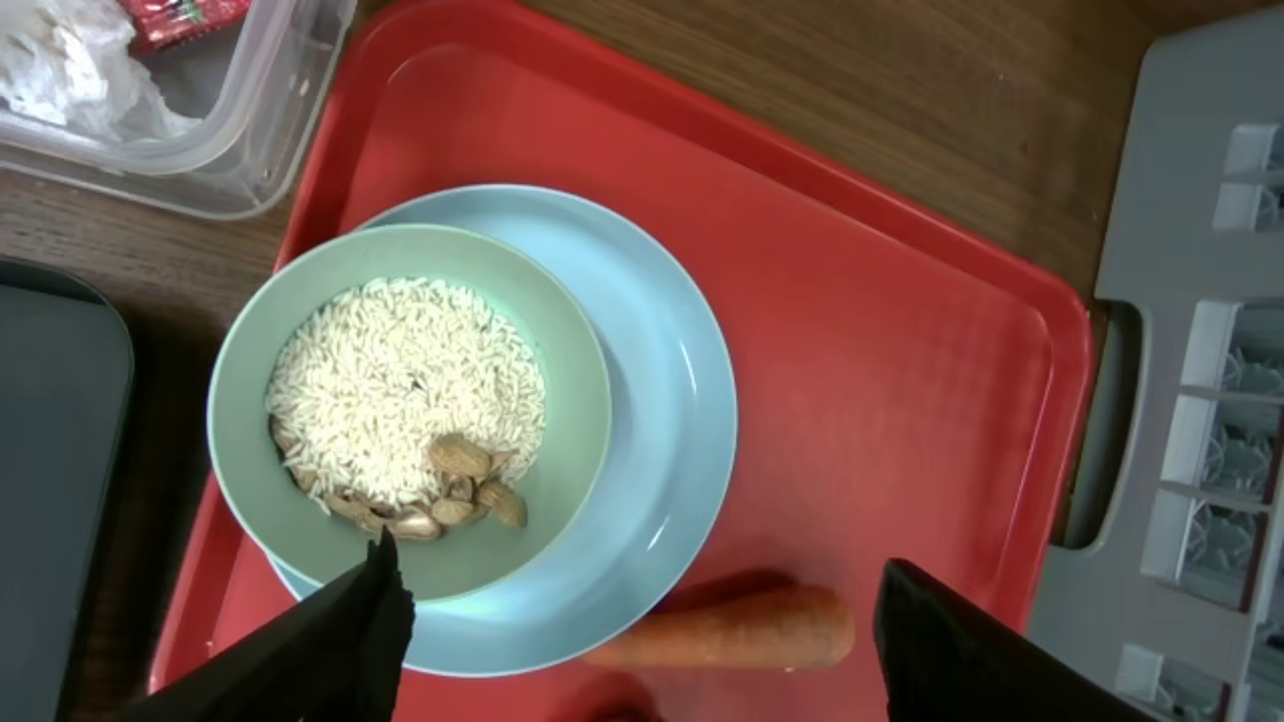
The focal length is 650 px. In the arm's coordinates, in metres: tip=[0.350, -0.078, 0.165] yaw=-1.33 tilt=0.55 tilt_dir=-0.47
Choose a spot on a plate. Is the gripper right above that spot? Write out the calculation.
Plate: pixel (488, 634)
Where the gripper would land: (484, 434)
Offset right in the picture ≈ 0.003 m
Offset up in the picture ≈ -0.082 m
Picture right, in the arm's axes = (cos(yaw), sin(yaw)) = (cos(-1.33), sin(-1.33)) = (0.238, -0.971)
Picture up, in the arm's axes = (-sin(yaw), cos(yaw)) = (0.971, 0.238)
Move = offset right × picture right + offset up × picture up = 0.003 × (0.238, -0.971) + (-0.082) × (0.971, 0.238) = (-0.079, -0.022) m
New position = tip + move = (0.350, -0.078) + (-0.079, -0.022) = (0.271, -0.100) m
Length of the move = √((-0.079)² + (-0.022)²) = 0.082 m
Lined up (within 0.02 m)? 0.082 ≥ 0.02, so no
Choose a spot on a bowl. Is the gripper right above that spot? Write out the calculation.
Bowl: pixel (478, 558)
Where the gripper would land: (484, 434)
Offset right in the picture ≈ -0.005 m
Offset up in the picture ≈ -0.039 m
Picture right, in the arm's axes = (cos(yaw), sin(yaw)) = (cos(-1.33), sin(-1.33)) = (0.238, -0.971)
Picture up, in the arm's axes = (-sin(yaw), cos(yaw)) = (0.971, 0.238)
Move = offset right × picture right + offset up × picture up = -0.005 × (0.238, -0.971) + (-0.039) × (0.971, 0.238) = (-0.039, -0.004) m
New position = tip + move = (0.350, -0.078) + (-0.039, -0.004) = (0.311, -0.082) m
Length of the move = √((-0.039)² + (-0.004)²) = 0.039 m
Lined up (within 0.02 m)? 0.039 ≥ 0.02, so no
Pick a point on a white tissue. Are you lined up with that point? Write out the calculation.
White tissue: pixel (73, 81)
Where the gripper would land: (484, 434)
Offset right in the picture ≈ -0.116 m
Offset up in the picture ≈ 0.108 m
Picture right, in the arm's axes = (cos(yaw), sin(yaw)) = (cos(-1.33), sin(-1.33)) = (0.238, -0.971)
Picture up, in the arm's axes = (-sin(yaw), cos(yaw)) = (0.971, 0.238)
Move = offset right × picture right + offset up × picture up = -0.116 × (0.238, -0.971) + 0.108 × (0.971, 0.238) = (0.077, 0.138) m
New position = tip + move = (0.350, -0.078) + (0.077, 0.138) = (0.427, 0.060) m
Length of the move = √(0.077² + 0.138²) = 0.158 m
Lined up (within 0.02 m)? 0.158 ≥ 0.02, so no
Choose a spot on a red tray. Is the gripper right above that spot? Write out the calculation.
Red tray: pixel (907, 337)
Where the gripper would land: (484, 434)
Offset right in the picture ≈ 0.218 m
Offset up in the picture ≈ 0.036 m
Picture right, in the arm's axes = (cos(yaw), sin(yaw)) = (cos(-1.33), sin(-1.33)) = (0.238, -0.971)
Picture up, in the arm's axes = (-sin(yaw), cos(yaw)) = (0.971, 0.238)
Move = offset right × picture right + offset up × picture up = 0.218 × (0.238, -0.971) + 0.036 × (0.971, 0.238) = (0.087, -0.203) m
New position = tip + move = (0.350, -0.078) + (0.087, -0.203) = (0.437, -0.281) m
Length of the move = √(0.087² + (-0.203)²) = 0.221 m
Lined up (within 0.02 m)? 0.221 ≥ 0.02, so no
